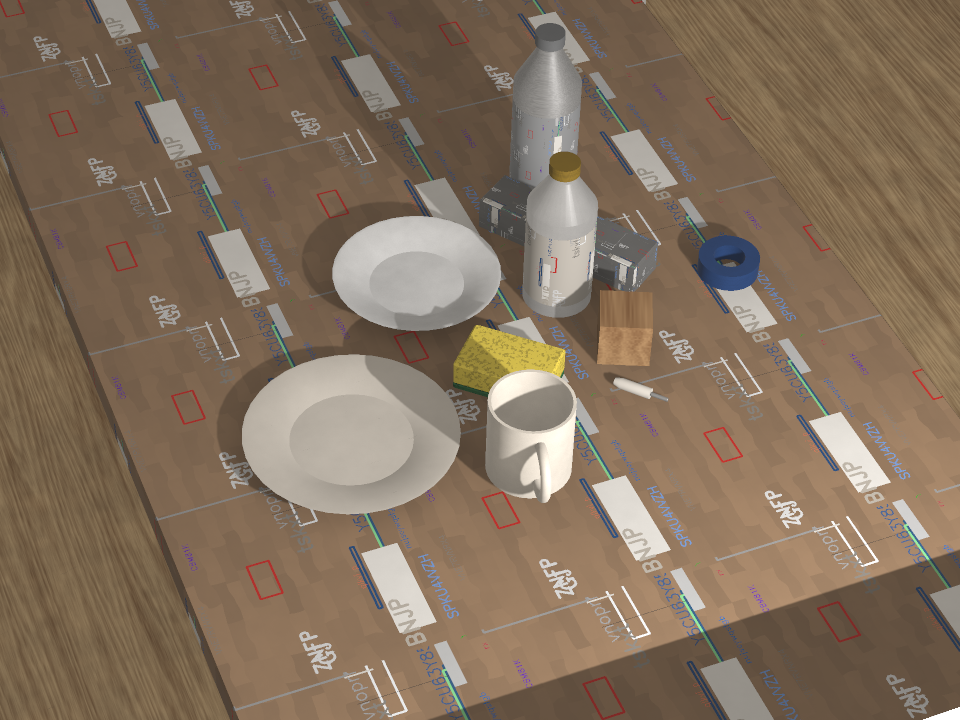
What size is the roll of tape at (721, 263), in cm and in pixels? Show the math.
True size ≈ 6.2 cm
Edges: (698, 263), (759, 263)
Size in the image = 759 − 698 = 61 px
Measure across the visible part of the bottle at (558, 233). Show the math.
True size ≈ 6.8 cm
Edges: (525, 231), (595, 236)
Size in the image = √((595 − 525)² + (236 − 231)²) = 70 px
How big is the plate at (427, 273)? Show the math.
True size ≈ 16.6 cm
Edges: (333, 273), (500, 273)
Size in the image = 500 − 333 = 167 px
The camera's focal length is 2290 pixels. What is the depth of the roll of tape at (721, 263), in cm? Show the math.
Distance from the camera = focal length × true size ÷ size in the image = 2290 × 6.2 ÷ 61 = 232.8 cm
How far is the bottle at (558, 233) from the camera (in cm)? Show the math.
Distance from the camera = focal length × true size ÷ size in the image = 2290 × 6.8 ÷ 70 = 222.5 cm
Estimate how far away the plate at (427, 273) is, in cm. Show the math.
Distance from the camera = focal length × true size ÷ size in the image = 2290 × 16.6 ÷ 167 = 227.6 cm
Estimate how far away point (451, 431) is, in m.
2.14
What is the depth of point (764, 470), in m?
2.13
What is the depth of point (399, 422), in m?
2.16
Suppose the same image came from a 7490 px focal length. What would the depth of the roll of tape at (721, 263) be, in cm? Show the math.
Distance from the camera = focal length × true size ÷ size in the image = 7490 × 6.2 ÷ 61 = 761.3 cm
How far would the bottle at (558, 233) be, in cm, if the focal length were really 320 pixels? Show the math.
Distance from the camera = focal length × true size ÷ size in the image = 320 × 6.8 ÷ 70 = 31.1 cm
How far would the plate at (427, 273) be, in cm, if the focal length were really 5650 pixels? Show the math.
Distance from the camera = focal length × true size ÷ size in the image = 5650 × 16.6 ÷ 167 = 561.6 cm
